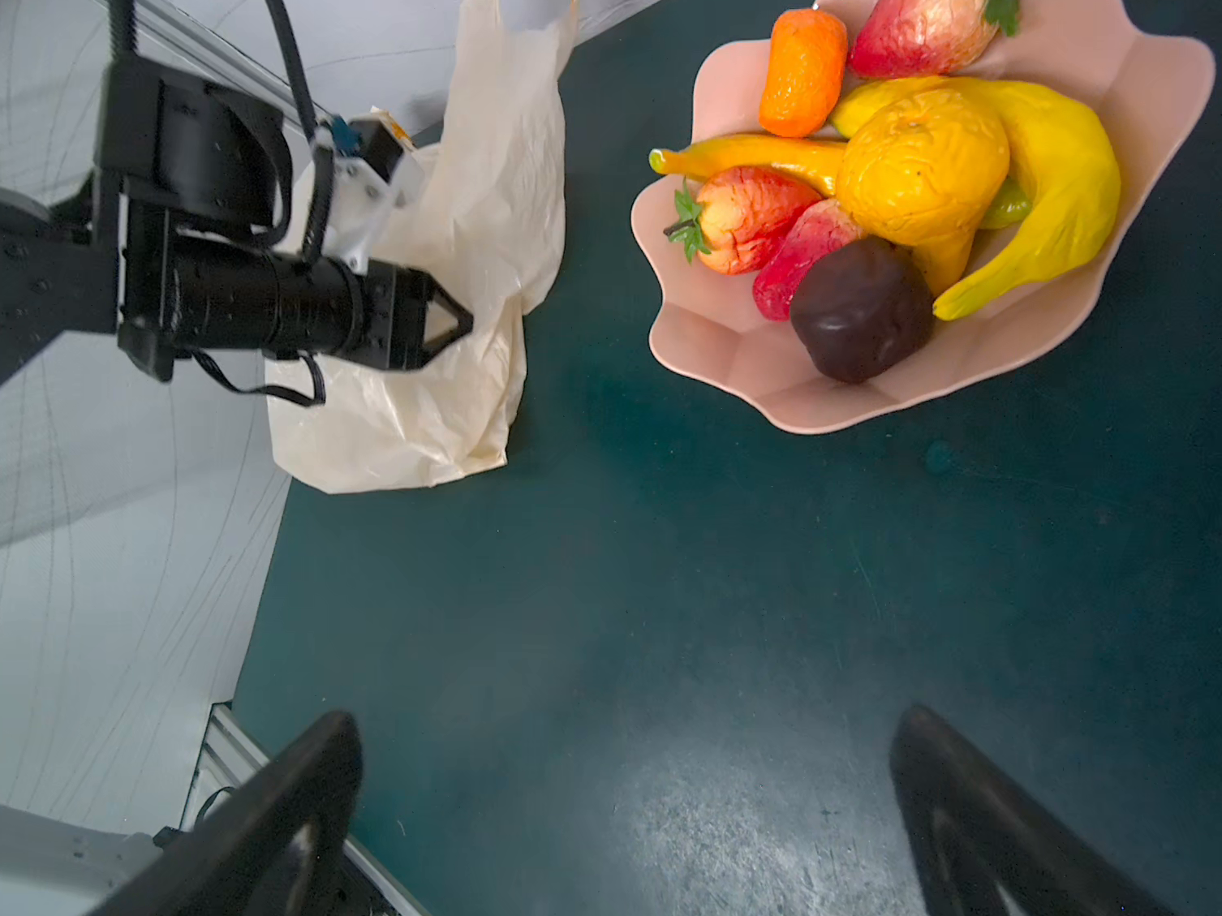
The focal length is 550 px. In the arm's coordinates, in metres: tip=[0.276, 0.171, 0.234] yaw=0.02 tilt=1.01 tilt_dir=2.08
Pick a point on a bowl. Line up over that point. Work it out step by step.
Bowl: at (1143, 78)
Where the gripper would land: (890, 688)
Gap right in the picture: about 0.142 m
Gap up in the picture: about 0.211 m
Picture right, in the arm's axes = (cos(yaw), sin(yaw)) = (cos(0.02), sin(0.02)) = (1.000, 0.020)
Picture up, in the arm's axes = (-sin(yaw), cos(yaw)) = (-0.020, 1.000)
Move = gap right * picture right + gap up * picture up = 0.142 * (1.000, 0.020) + 0.211 * (-0.020, 1.000) = (0.138, 0.214) m
New position = tip + move = (0.276, 0.171) + (0.138, 0.214) = (0.414, 0.385) m
Distance to move = sqrt(0.138^2 + 0.214^2) = 0.255 m
Lined up before the move (within 0.02 m)? 0.255 >= 0.02, so no
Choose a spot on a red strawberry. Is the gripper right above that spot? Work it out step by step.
Red strawberry: at (823, 230)
Where the gripper would land: (890, 688)
Gap right in the picture: about 0.015 m, after correcting for the viewing angle (in raw pixels, the point is left of the landing spot)
Gap up in the picture: about 0.210 m
Picture right, in the arm's axes = (cos(yaw), sin(yaw)) = (cos(0.02), sin(0.02)) = (1.000, 0.020)
Picture up, in the arm's axes = (-sin(yaw), cos(yaw)) = (-0.020, 1.000)
Move = gap right * picture right + gap up * picture up = 0.015 * (1.000, 0.020) + 0.210 * (-0.020, 1.000) = (0.011, 0.210) m
New position = tip + move = (0.276, 0.171) + (0.011, 0.210) = (0.287, 0.381) m
Distance to move = sqrt(0.011^2 + 0.210^2) = 0.210 m
Lined up (within 0.02 m)? 0.210 >= 0.02, so no
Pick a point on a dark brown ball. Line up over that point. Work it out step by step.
Dark brown ball: at (862, 318)
Where the gripper would land: (890, 688)
Gap right in the picture: about 0.029 m, after correcting for the viewing angle (in raw pixels, the point is left of the landing spot)
Gap up in the picture: about 0.143 m
Picture right, in the arm's axes = (cos(yaw), sin(yaw)) = (cos(0.02), sin(0.02)) = (1.000, 0.020)
Picture up, in the arm's axes = (-sin(yaw), cos(yaw)) = (-0.020, 1.000)
Move = gap right * picture right + gap up * picture up = 0.029 * (1.000, 0.020) + 0.143 * (-0.020, 1.000) = (0.026, 0.144) m
New position = tip + move = (0.276, 0.171) + (0.026, 0.144) = (0.302, 0.315) m
Distance to move = sqrt(0.026^2 + 0.144^2) = 0.146 m
Lined up before the move (within 0.02 m)? 0.146 >= 0.02, so no
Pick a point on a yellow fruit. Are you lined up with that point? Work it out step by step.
Yellow fruit: at (927, 159)
Where the gripper would land: (890, 688)
Gap right in the picture: about 0.066 m
Gap up in the picture: about 0.193 m
Picture right, in the arm's axes = (cos(yaw), sin(yaw)) = (cos(0.02), sin(0.02)) = (1.000, 0.020)
Picture up, in the arm's axes = (-sin(yaw), cos(yaw)) = (-0.020, 1.000)
Move = gap right * picture right + gap up * picture up = 0.066 * (1.000, 0.020) + 0.193 * (-0.020, 1.000) = (0.062, 0.194) m
New position = tip + move = (0.276, 0.171) + (0.062, 0.194) = (0.338, 0.365) m
Distance to move = sqrt(0.062^2 + 0.194^2) = 0.204 m
Lined up (within 0.02 m)? 0.204 >= 0.02, so no
